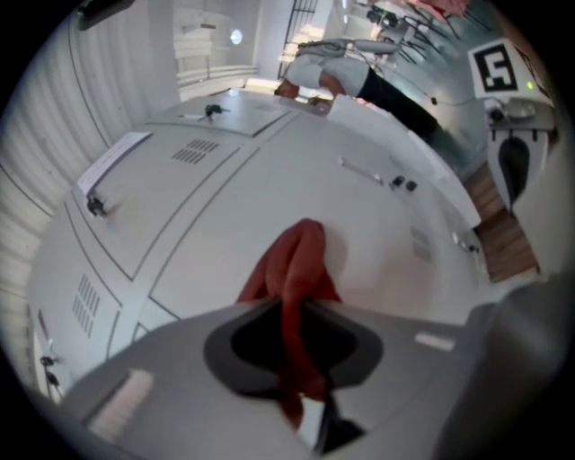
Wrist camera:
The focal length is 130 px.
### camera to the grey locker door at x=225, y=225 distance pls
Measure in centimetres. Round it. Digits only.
14

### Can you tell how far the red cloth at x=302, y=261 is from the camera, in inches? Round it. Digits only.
4

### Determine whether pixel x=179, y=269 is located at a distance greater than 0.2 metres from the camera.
No

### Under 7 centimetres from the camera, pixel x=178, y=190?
No

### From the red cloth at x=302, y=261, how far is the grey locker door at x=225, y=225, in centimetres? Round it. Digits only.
9

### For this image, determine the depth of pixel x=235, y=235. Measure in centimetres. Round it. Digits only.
14

